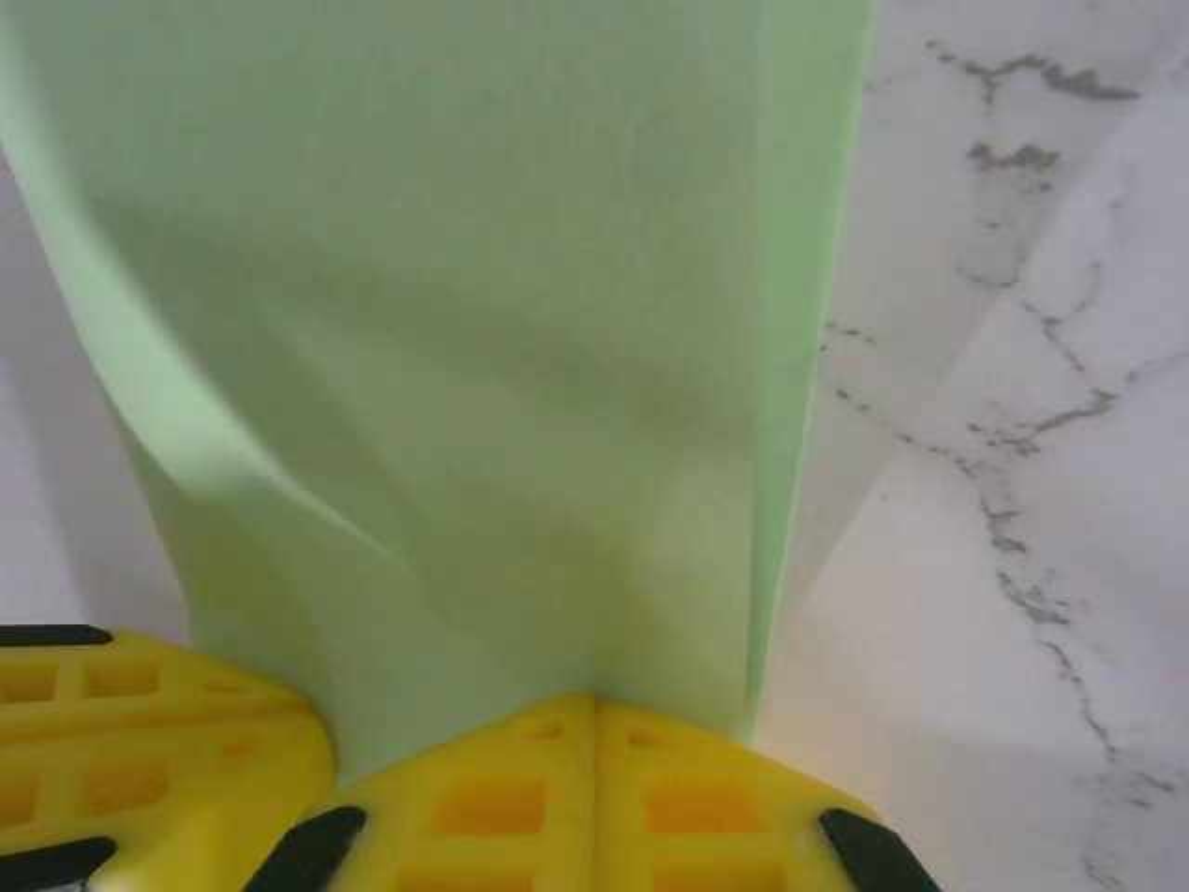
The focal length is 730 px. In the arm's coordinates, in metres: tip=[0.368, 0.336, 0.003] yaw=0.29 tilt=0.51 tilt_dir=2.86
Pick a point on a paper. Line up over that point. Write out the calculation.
Paper: pixel (465, 279)
Going straight down, the gripper lands at: (598, 734)
Gap right in the image ~ -0.017 m
Gap up in the image ~ 0.057 m
Image right, in the arm's axes = (cos(yaw), sin(yaw)) = (cos(0.29), sin(0.29)) = (0.958, 0.286)
Image up, in the arm's axes = (-sin(yaw), cos(yaw)) = (-0.286, 0.958)
Move = gap right * image right + gap up * image up = -0.017 * (0.958, 0.286) + 0.057 * (-0.286, 0.958) = (-0.033, 0.050) m
Goal = tip + move = (0.368, 0.336) + (-0.033, 0.050) = (0.335, 0.386) m
Distance to move = sqrt((-0.033)**2 + 0.050**2) = 0.060 m
Lined up already (within 0.02 m)? 0.060 >= 0.02, so no
